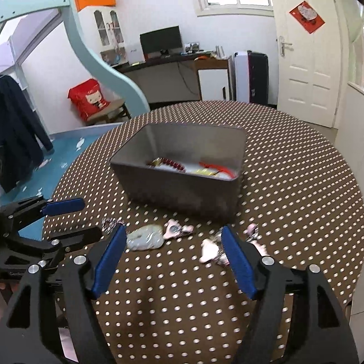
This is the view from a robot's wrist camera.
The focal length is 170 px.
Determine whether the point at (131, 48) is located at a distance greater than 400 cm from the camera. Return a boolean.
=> false
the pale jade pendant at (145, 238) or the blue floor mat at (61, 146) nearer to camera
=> the pale jade pendant
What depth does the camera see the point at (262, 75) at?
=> 127.2 cm
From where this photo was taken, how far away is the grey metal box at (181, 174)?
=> 15.3 cm
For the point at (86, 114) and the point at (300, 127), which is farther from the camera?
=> the point at (86, 114)
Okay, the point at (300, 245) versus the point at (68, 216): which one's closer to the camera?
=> the point at (300, 245)
